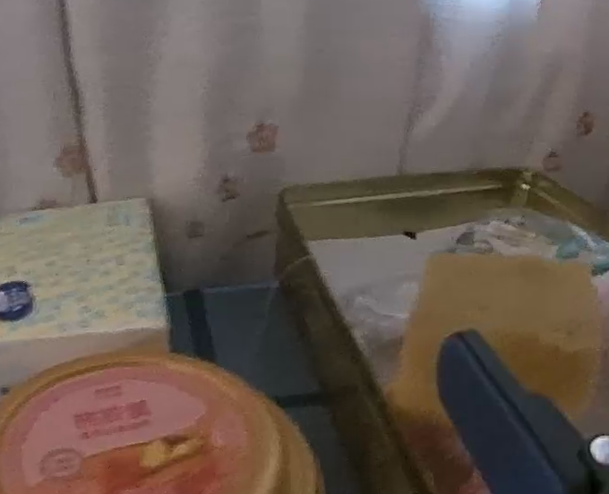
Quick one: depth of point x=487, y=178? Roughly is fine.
Looks like 0.37 m.
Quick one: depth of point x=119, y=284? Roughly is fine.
Looks like 0.23 m.
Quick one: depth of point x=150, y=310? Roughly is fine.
Looks like 0.22 m.
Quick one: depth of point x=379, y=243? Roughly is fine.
Looks like 0.36 m.
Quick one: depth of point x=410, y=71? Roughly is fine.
Looks like 0.30 m.
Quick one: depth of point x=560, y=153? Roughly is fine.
Looks like 0.36 m.
